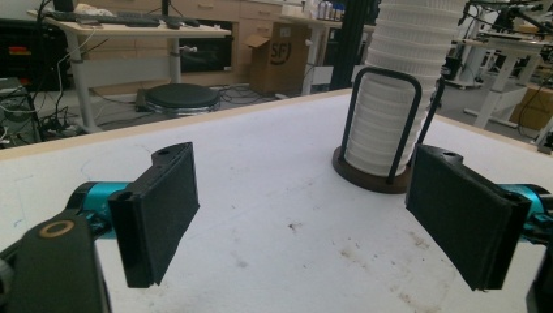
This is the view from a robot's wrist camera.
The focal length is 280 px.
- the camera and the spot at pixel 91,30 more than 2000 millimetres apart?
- No.
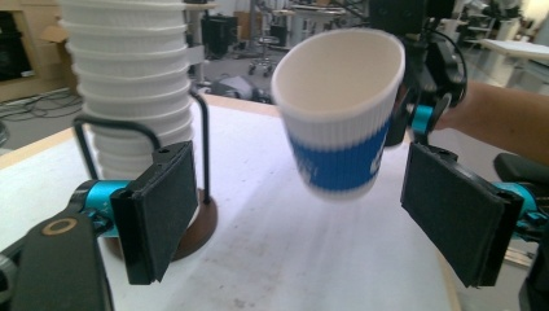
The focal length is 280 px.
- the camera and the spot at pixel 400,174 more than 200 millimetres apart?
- Yes.
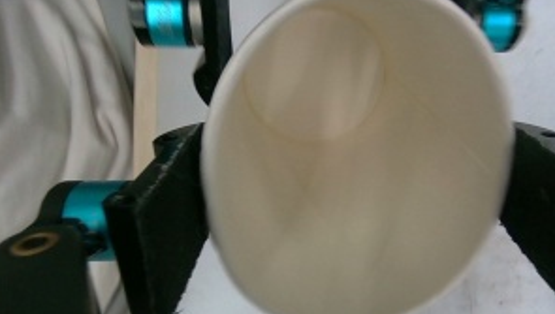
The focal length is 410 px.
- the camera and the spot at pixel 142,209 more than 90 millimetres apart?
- No.
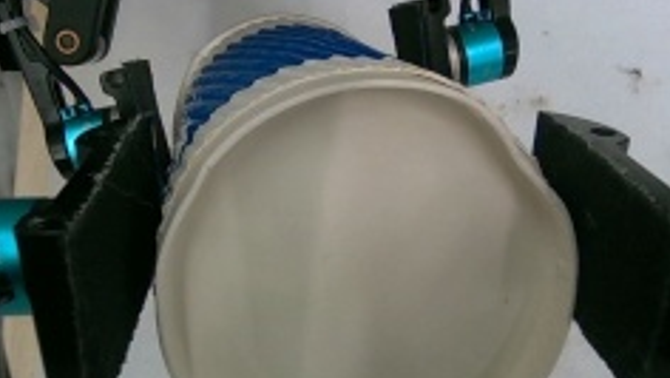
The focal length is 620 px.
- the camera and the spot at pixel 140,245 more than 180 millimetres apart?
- No.
